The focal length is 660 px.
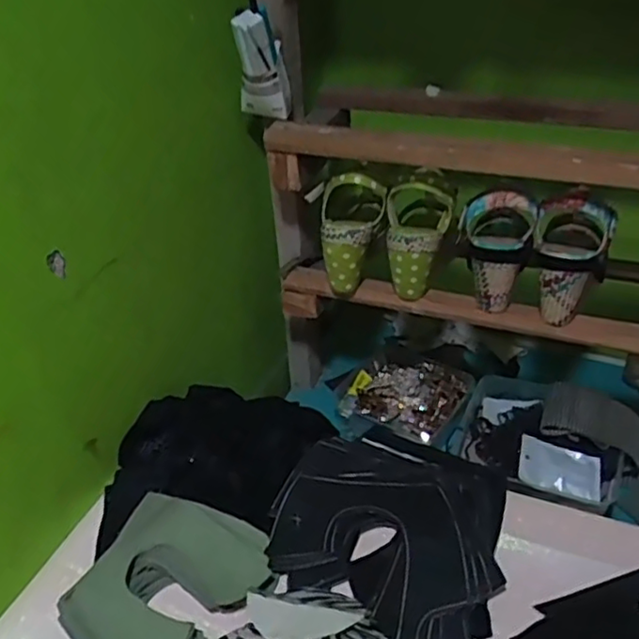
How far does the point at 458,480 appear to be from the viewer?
0.68 m

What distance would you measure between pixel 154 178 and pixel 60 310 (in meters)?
0.19

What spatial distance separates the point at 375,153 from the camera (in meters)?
0.73

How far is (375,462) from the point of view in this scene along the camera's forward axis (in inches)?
27.43

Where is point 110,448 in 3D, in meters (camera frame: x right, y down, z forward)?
(-0.225, 0.139, 0.710)

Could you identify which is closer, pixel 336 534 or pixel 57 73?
pixel 57 73

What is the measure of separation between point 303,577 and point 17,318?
0.35 metres

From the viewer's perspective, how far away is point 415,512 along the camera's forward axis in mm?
648

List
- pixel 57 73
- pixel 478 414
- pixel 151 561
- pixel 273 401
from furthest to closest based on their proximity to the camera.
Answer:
pixel 478 414 → pixel 273 401 → pixel 151 561 → pixel 57 73

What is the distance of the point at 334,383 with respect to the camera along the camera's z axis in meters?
1.08

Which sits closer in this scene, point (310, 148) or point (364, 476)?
point (364, 476)

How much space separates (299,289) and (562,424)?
37.9 cm

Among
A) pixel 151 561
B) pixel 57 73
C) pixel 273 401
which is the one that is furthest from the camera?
pixel 273 401

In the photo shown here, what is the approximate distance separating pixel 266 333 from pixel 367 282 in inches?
8.62

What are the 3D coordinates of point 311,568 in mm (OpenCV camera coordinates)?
(-8, 234, 621)

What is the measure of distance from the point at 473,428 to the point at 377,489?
0.28 meters

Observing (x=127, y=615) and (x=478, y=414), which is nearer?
(x=127, y=615)

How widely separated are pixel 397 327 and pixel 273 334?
0.26 metres

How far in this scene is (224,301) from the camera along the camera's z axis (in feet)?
2.93

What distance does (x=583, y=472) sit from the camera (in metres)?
0.81

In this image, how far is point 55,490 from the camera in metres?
0.65

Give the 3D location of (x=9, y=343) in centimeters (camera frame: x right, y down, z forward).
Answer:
(-26.6, 2.1, 56.8)

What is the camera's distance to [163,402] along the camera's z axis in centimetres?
78.6
